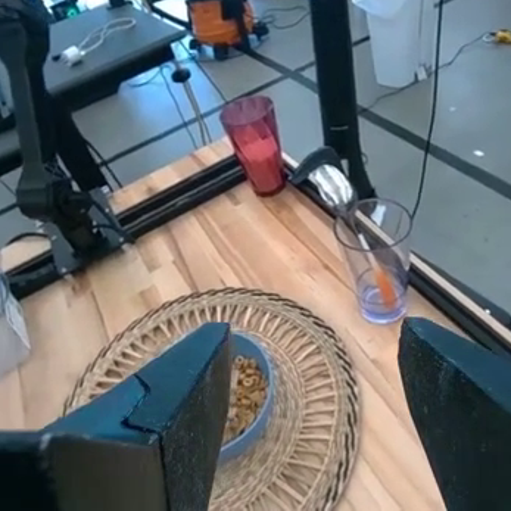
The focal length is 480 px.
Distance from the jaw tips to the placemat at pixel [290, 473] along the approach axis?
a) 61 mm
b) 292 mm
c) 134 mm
b
